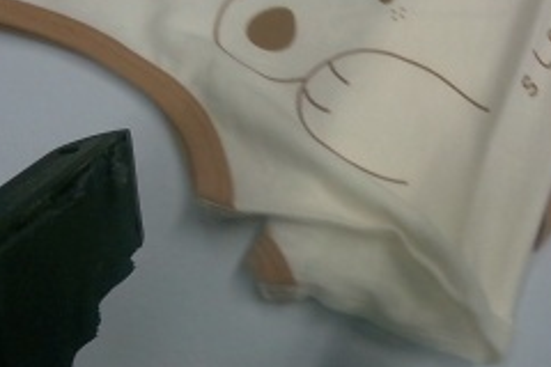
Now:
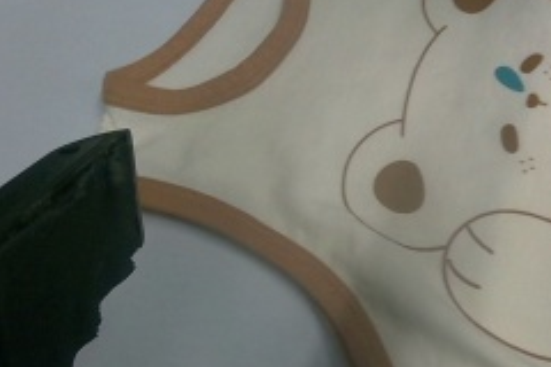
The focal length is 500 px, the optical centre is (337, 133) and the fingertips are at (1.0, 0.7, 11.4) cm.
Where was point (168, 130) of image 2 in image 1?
out of view
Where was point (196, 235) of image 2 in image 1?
[61, 55]
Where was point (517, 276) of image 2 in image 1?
[369, 106]
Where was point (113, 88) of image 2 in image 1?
out of view
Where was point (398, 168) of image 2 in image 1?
[274, 13]
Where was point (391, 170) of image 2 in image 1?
[267, 15]
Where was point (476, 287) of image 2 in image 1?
[326, 112]
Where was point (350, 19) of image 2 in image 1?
out of view
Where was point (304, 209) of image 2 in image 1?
[173, 40]
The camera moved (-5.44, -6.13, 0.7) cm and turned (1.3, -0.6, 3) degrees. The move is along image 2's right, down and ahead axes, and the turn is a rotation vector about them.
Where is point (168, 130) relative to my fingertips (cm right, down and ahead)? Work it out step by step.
Same point in image 1: out of view, so can't triangulate
Depth by eye ≈ 21.5 cm
Right of the camera = (x − centre x) × depth ÷ focal length = (168 − 337) × 21.5 ÷ 500 = -7.3 cm
Down from the camera = (y − centre y) × depth ÷ focal length = (130 − 133) × 21.5 ÷ 500 = -0.1 cm
Offset = (right, down, depth) − fingertips = (-7.3, -0.1, 21.5) − (1.0, 0.7, 11.4) = (-8.3, -0.8, 10.1) cm
Between the fingers? no
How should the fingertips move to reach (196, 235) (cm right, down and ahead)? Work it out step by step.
Same point in image 1: (61, 55)
Lens distortion: small
With the camera's turn undone = (61, 55) rotated by (-1.3, 0.6, -3) degrees = (65, 81)
Parallax in y = 81 − 235 = -154 px
Pixels from centre = 81 − 133 = -52 px
Depth = (focal length × move down − pixels from centre × move ahead) ÷ parallax = (500 × (-6.13) − (-52) × 0.7) ÷ (-154) = (-3065 − (-36.4)) ÷ (-154) = -3028.6 ÷ (-154) = 19.7 cm
Right of the camera = (x − centre x) × depth ÷ focal length = (196 − 337) × 19.7 ÷ 500 = -5.6 cm
Down from the camera = (y − centre y) × depth ÷ focal length = (235 − 133) × 19.7 ÷ 500 = 4.0 cm
Offset = (right, down, depth) − fingertips = (-5.6, 4.0, 19.7) − (1.0, 0.7, 11.4) = (-6.6, 3.3, 8.3) cm
Between the fingers? no
